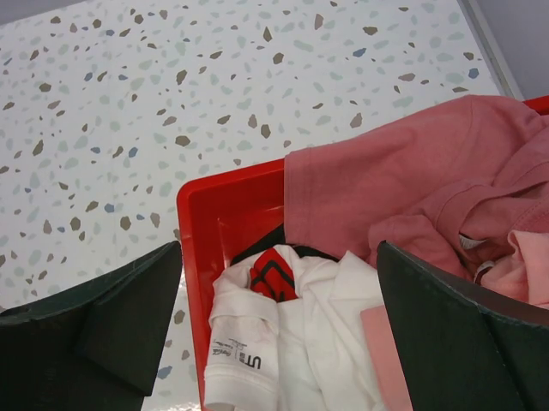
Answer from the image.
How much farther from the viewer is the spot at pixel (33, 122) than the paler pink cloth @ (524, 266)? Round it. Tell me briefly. 28 cm, approximately.
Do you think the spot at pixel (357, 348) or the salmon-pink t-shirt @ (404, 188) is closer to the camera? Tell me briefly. Going with the spot at pixel (357, 348).
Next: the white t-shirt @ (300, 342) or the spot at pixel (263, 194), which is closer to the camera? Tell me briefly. The white t-shirt @ (300, 342), by the look of it.
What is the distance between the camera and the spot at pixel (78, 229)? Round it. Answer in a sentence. I'd estimate 43 cm.
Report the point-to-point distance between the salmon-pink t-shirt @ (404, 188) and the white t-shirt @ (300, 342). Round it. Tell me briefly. About 17 cm apart.
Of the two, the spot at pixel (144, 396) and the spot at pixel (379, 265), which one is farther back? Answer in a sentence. The spot at pixel (379, 265) sits farther back.
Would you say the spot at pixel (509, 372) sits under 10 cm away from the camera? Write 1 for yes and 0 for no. 1
